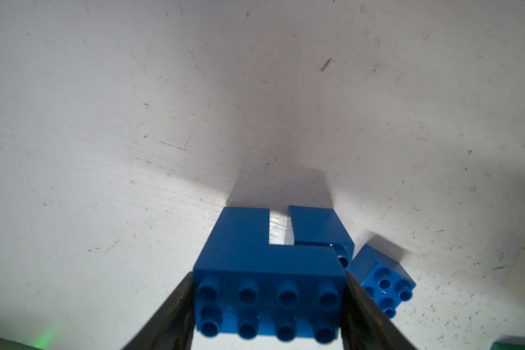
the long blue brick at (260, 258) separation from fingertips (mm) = 16
